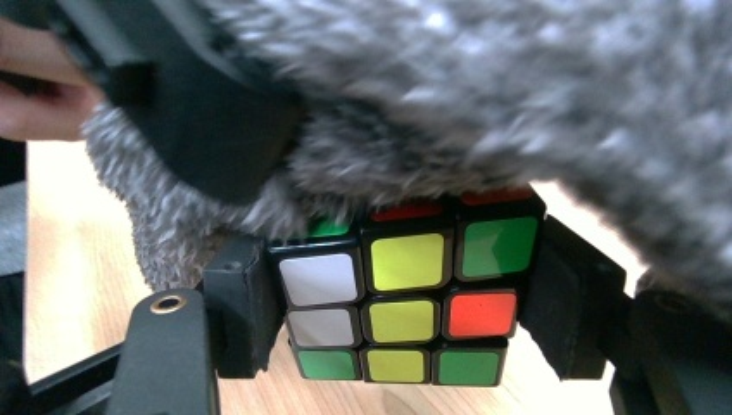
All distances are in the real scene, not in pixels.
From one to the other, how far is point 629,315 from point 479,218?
0.122 ft

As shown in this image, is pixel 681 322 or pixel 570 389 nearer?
pixel 681 322

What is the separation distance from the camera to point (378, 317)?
10.7cm

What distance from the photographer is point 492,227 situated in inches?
3.72

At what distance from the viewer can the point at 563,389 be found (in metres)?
0.164

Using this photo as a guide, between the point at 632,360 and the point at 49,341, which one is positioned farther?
the point at 49,341

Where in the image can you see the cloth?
(518, 104)

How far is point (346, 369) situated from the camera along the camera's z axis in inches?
4.65

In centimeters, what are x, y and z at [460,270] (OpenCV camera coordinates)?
(2.5, 1.7, 10.0)

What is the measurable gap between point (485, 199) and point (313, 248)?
46 millimetres

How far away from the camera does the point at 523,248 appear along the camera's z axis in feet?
0.322

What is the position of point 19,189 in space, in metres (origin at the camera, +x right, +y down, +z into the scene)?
(-1.048, -0.054, 1.132)

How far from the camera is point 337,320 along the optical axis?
0.356 ft

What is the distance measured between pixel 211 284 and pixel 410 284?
50 mm

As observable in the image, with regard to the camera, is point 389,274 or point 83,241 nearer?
point 389,274

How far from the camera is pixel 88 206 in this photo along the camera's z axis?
24.7 cm

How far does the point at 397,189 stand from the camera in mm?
60

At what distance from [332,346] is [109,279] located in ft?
0.514
